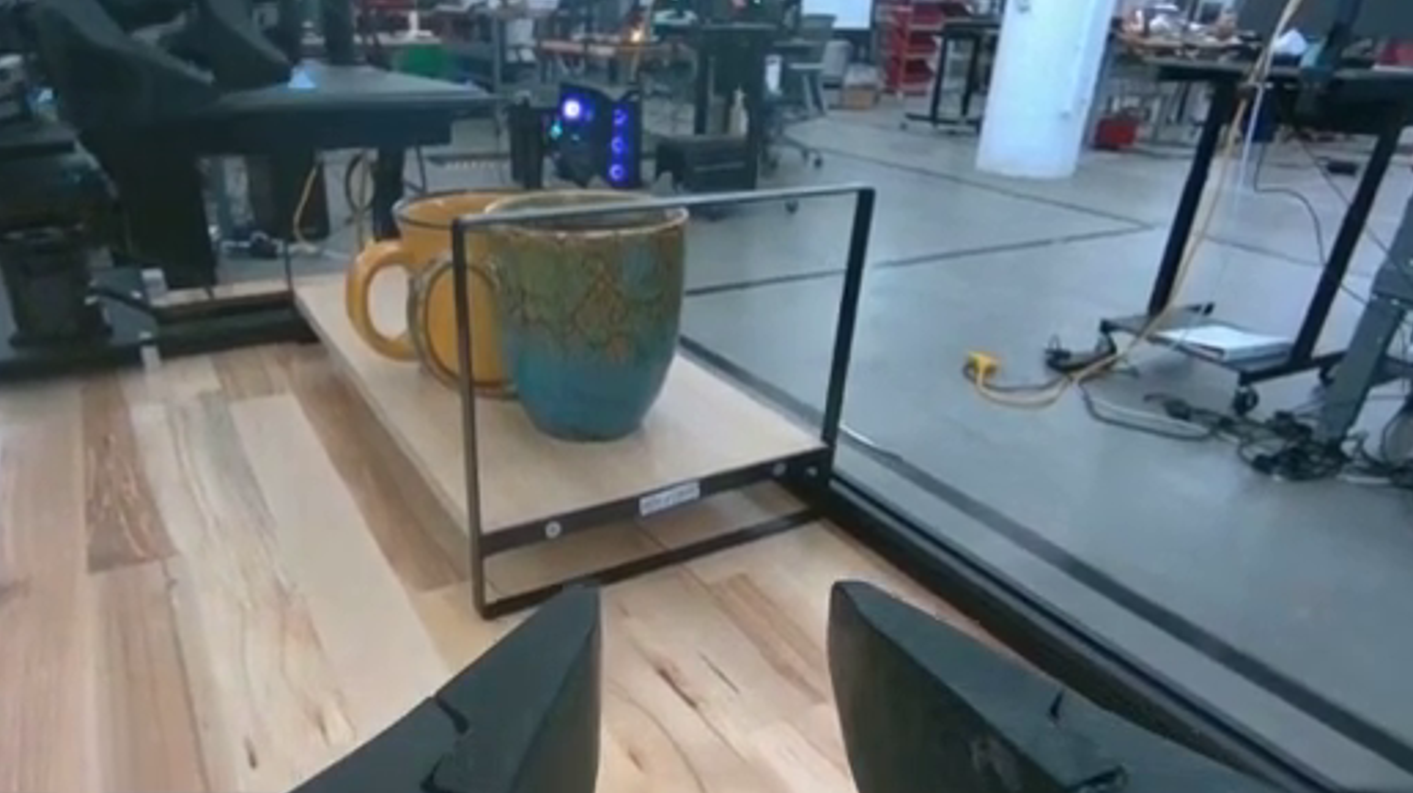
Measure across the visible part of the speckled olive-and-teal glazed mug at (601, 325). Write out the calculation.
Real size ≈ 9.1 cm
Edges: (499, 335), (679, 319)
Size in pixels = √((679 − 499)² + (335 − 319)²) = 181 px
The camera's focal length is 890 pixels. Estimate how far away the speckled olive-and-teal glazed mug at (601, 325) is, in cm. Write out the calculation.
Distance from the camera = focal length × real size / size in pixels = 890 × 9.1 / 181 = 44.7 cm
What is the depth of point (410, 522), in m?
0.484
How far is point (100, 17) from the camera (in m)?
0.442
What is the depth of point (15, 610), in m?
0.405
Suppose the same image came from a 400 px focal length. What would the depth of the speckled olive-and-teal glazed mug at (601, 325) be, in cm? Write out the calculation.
Distance from the camera = focal length × real size / size in pixels = 400 × 9.1 / 181 = 20.1 cm
